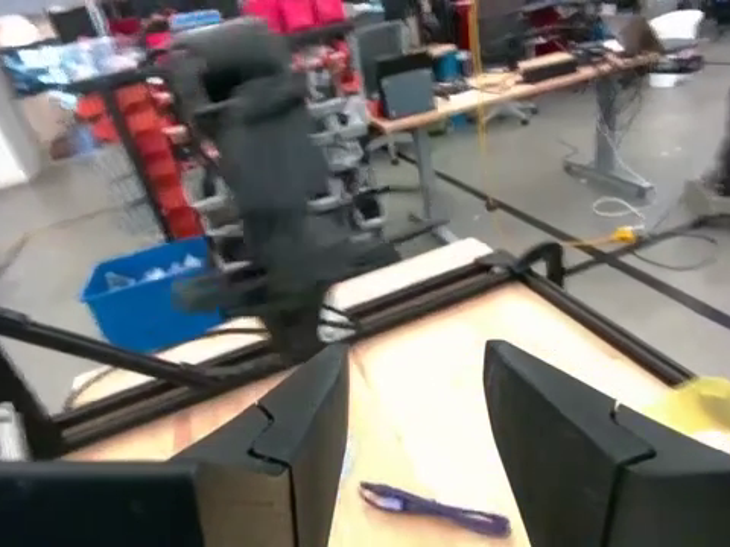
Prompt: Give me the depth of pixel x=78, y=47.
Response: 2.30m

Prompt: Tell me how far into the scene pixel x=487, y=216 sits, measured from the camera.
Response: 3.00m

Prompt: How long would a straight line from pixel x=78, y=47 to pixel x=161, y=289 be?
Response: 1.22m

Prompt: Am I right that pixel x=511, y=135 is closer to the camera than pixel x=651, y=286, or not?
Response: no

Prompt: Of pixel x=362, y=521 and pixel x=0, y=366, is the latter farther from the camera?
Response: yes

